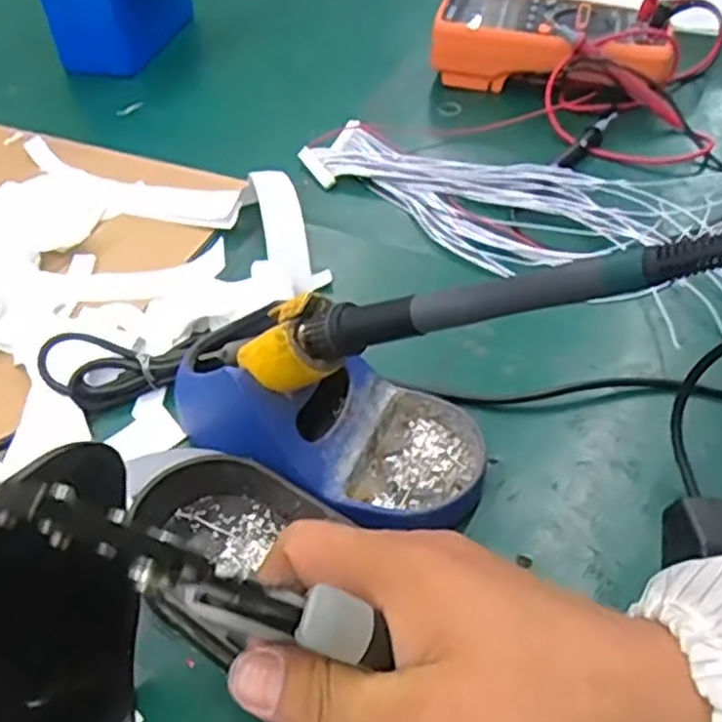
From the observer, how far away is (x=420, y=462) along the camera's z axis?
13.95 inches

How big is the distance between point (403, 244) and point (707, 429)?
0.217 meters

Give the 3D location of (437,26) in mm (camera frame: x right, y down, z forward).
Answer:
(59, -257, 594)

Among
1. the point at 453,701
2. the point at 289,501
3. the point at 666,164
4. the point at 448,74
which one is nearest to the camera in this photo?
the point at 453,701

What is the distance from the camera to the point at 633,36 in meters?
0.571

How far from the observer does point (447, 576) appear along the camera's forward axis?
206 mm

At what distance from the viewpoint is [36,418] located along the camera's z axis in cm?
39.1

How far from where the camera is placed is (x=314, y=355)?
0.318m

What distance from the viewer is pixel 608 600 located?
0.316 metres

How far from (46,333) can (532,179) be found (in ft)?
1.079

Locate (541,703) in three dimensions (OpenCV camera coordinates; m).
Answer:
(0.047, 0.089, 0.188)

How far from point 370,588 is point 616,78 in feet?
1.568

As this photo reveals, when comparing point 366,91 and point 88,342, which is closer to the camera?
point 88,342

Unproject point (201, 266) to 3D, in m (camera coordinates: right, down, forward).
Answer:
(-0.097, -0.056, 0.453)

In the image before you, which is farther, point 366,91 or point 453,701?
point 366,91

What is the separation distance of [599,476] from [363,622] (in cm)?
20.6

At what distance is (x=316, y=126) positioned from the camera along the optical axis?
620 mm

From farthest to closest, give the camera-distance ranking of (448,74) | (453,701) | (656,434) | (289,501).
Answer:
(448,74)
(656,434)
(289,501)
(453,701)

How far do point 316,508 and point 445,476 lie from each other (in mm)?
65

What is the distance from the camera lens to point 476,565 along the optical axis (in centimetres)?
21.6

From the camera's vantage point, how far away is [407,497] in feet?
1.141

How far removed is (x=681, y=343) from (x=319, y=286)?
0.213m
